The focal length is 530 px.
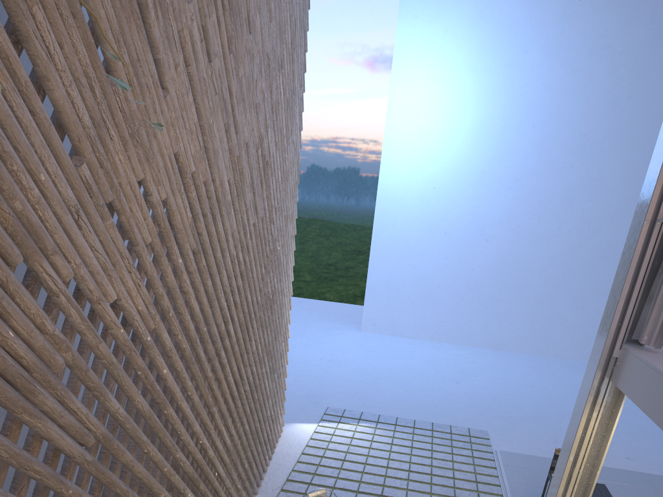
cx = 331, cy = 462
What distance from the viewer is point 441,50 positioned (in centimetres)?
697

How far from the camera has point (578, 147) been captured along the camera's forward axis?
23.4 ft

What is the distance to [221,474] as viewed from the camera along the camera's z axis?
8.11 feet

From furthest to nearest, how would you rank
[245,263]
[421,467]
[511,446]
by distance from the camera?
[511,446] > [421,467] > [245,263]

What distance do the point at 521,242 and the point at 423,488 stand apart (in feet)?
18.1

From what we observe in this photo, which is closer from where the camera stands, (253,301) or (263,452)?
(253,301)

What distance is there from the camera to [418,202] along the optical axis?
7753 mm

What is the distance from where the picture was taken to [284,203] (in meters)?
3.36

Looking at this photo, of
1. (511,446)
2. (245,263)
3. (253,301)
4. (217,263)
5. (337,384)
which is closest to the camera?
(217,263)

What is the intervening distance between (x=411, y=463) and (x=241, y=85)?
2.87 m

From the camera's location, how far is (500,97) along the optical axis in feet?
23.2

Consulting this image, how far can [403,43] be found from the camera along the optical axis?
7011 millimetres

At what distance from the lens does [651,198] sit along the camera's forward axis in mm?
2055

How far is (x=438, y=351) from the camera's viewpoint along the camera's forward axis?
7932 millimetres

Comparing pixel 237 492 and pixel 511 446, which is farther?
pixel 511 446

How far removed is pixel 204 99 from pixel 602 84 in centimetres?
746

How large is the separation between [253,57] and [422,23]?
6391mm

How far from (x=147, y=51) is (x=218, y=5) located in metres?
0.68

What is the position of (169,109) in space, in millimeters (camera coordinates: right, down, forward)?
(-419, -918, 1382)

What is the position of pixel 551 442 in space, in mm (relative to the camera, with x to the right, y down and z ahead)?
(2082, -192, 5032)

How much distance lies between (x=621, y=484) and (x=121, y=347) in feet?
13.7

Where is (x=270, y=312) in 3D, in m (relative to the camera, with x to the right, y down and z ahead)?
(-0.39, -0.95, 3.39)

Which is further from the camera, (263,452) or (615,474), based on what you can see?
(615,474)
